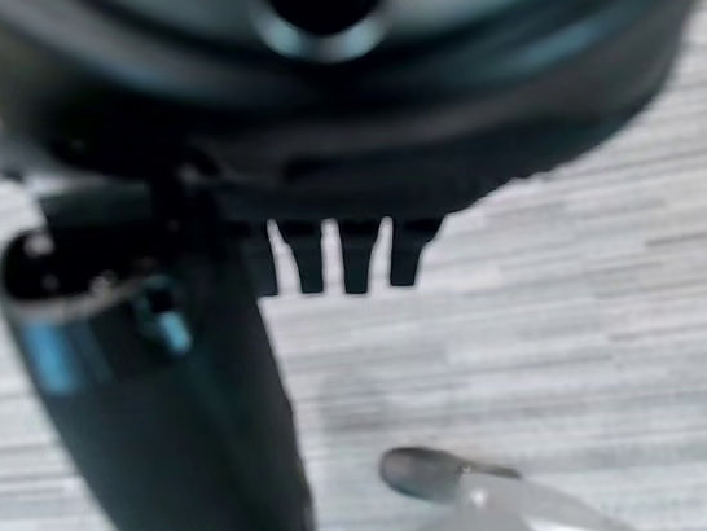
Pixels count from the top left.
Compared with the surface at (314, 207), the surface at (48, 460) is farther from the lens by 64.5 cm.
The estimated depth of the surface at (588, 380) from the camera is 55.4 cm.
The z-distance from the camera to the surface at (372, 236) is 11.8 cm.
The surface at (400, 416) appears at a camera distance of 59.6 cm.
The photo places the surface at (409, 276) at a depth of 14.2 cm.
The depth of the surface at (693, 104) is 65.4 cm.
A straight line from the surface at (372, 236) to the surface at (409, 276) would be 3.1 cm long.
